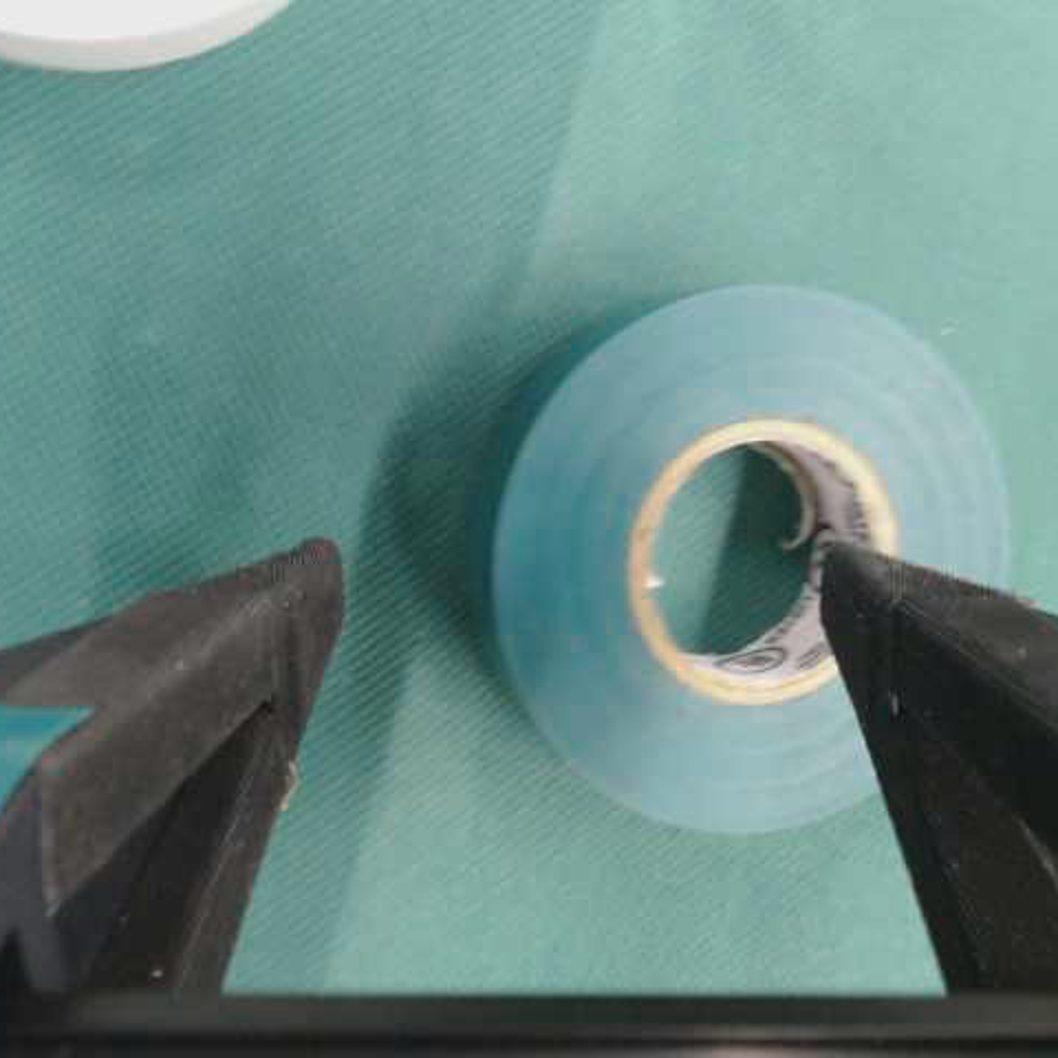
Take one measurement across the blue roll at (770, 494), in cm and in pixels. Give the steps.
Physical span ≈ 7.0 cm
Opposite edges: (593, 782), (881, 315)
Apparent span = √((881 - 593)² + (782 - 315)²) = 549 px
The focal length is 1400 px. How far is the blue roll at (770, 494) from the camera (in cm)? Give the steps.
Distance from the camera = focal length · physical span / apparent span = 1400 · 7.0 / 549 = 17.9 cm
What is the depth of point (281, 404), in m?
0.177
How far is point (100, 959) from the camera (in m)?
0.124
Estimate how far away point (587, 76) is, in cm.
18.4
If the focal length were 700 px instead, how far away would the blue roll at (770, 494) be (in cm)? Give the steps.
Distance from the camera = focal length · physical span / apparent span = 700 · 7.0 / 549 = 8.9 cm
